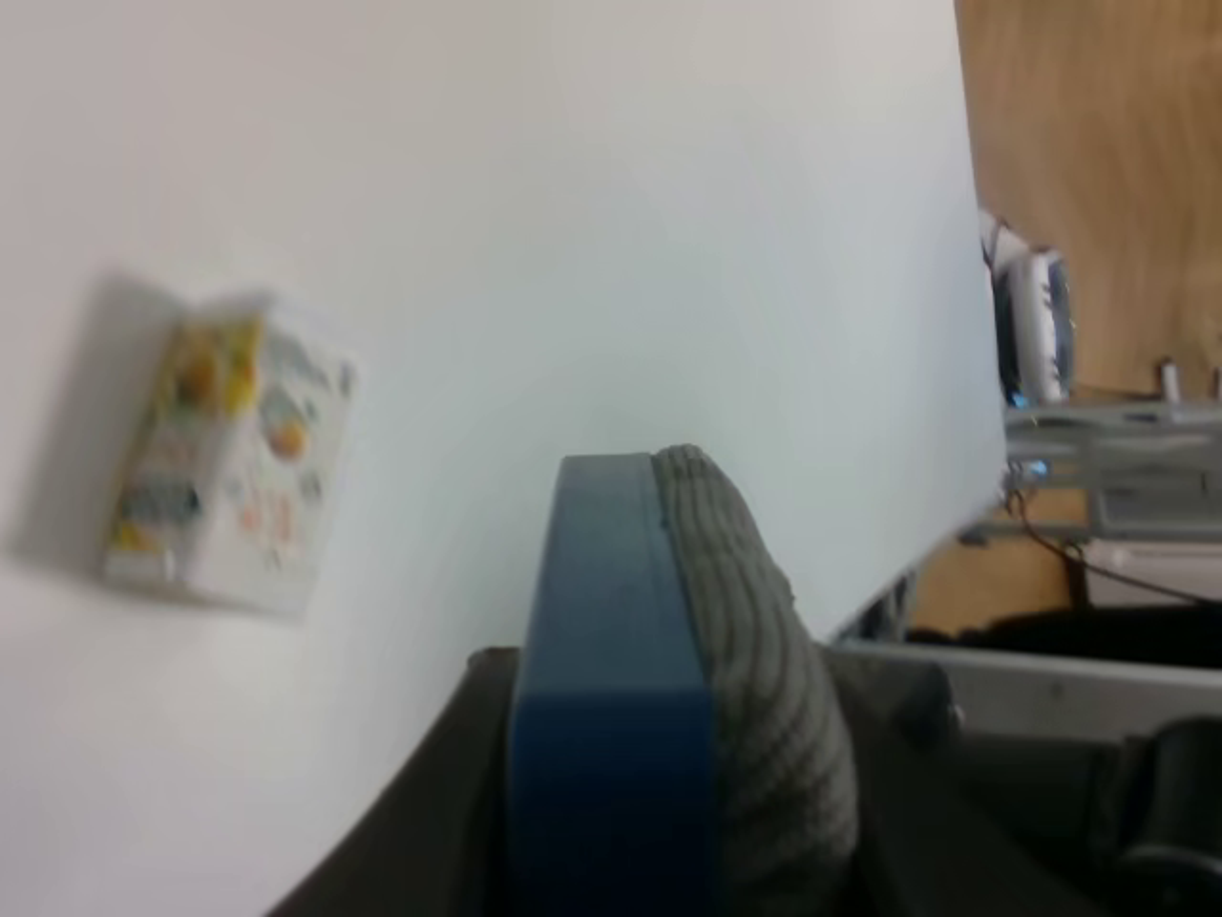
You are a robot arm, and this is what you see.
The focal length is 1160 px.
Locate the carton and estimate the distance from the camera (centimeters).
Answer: column 226, row 469, 30 cm
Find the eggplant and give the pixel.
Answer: no eggplant in this image
